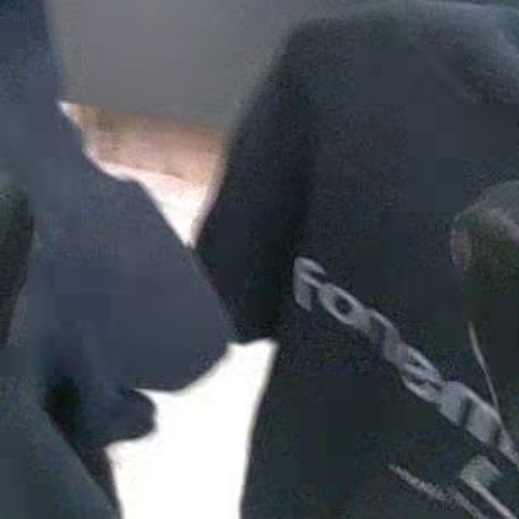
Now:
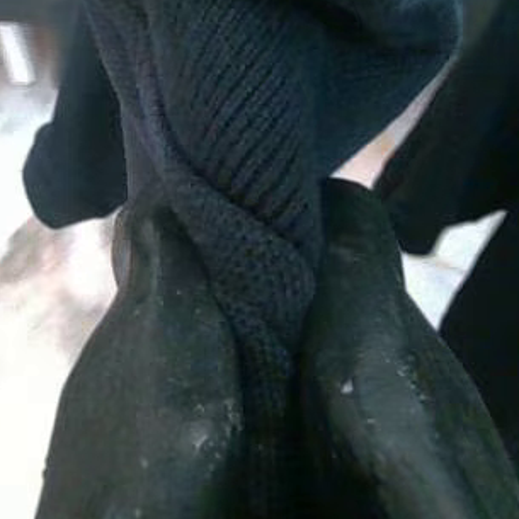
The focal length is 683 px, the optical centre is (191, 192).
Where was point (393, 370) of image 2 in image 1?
on the gripper
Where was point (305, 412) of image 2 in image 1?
on the gripper
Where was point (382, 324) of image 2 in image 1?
on the gripper
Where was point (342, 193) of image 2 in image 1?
on the gripper
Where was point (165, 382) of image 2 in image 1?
on the gripper
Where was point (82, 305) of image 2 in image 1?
out of view
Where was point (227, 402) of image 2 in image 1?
on the gripper
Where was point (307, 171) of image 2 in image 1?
on the gripper
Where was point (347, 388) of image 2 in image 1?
on the gripper
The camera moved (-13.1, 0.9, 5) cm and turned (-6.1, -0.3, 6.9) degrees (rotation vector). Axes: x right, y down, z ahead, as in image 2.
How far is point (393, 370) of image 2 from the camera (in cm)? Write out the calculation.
Same point in image 1: it moves with the camera, so can't triangulate
Estimated depth ~ 5.7 cm
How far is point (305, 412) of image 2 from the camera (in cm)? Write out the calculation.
Same point in image 1: it moves with the camera, so can't triangulate
Estimated depth ~ 6.0 cm
